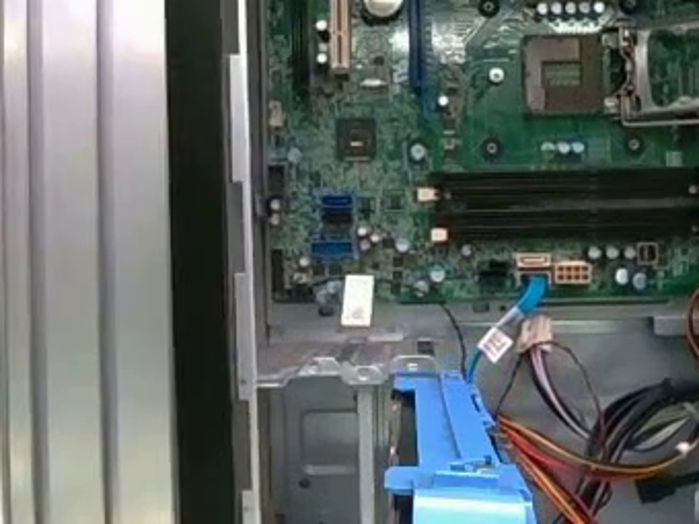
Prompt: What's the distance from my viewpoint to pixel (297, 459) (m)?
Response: ~0.45 m

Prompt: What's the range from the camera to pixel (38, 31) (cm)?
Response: ~46 cm

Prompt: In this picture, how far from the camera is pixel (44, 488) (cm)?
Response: ~47 cm

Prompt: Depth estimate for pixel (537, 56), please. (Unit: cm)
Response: ~42 cm

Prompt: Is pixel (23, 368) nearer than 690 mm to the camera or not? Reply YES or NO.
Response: YES

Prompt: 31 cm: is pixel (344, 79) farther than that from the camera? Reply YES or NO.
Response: YES

